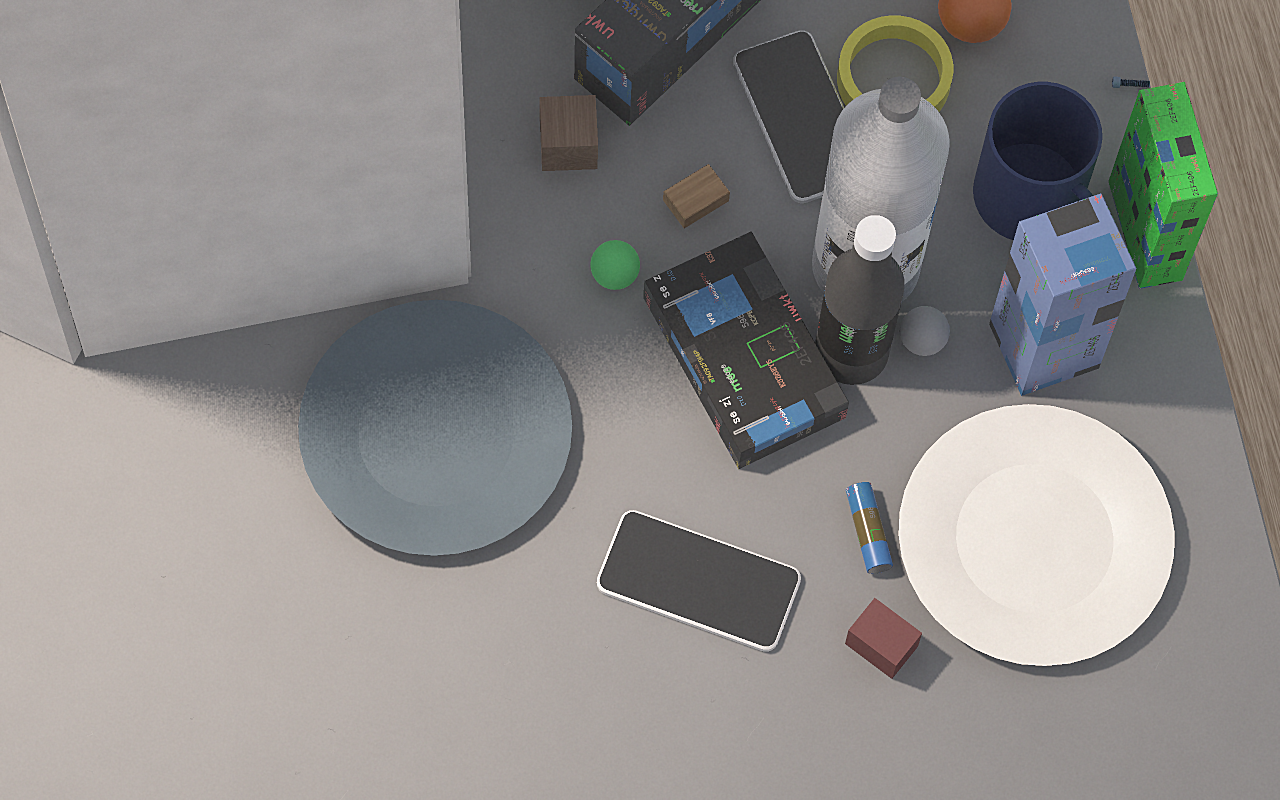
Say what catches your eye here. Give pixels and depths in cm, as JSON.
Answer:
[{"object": "box", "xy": [1061, 293], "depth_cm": 279.0}, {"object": "battery", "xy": [869, 527], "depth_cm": 291.4}]

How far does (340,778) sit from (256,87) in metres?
0.568

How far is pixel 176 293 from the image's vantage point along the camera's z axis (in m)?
2.896

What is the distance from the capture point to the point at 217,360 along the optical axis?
9.756ft

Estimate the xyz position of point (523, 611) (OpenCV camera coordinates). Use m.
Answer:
(-0.091, 0.165, 2.904)

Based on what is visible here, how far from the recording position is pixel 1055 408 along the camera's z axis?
2.959 meters

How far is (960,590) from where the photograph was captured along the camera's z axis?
9.544 ft

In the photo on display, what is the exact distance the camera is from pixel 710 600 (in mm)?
2902

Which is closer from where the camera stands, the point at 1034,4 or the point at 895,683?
the point at 895,683

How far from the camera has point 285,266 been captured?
113.92 inches

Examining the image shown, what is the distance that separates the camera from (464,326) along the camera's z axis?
9.757 feet

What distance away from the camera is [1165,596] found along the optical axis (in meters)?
2.921

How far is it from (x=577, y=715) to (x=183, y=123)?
0.573m

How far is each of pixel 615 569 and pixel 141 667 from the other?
1.229 ft

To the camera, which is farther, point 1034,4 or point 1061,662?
point 1034,4

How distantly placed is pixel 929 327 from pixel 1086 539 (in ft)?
0.683

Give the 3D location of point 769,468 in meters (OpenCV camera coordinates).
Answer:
(0.103, 0.054, 2.952)
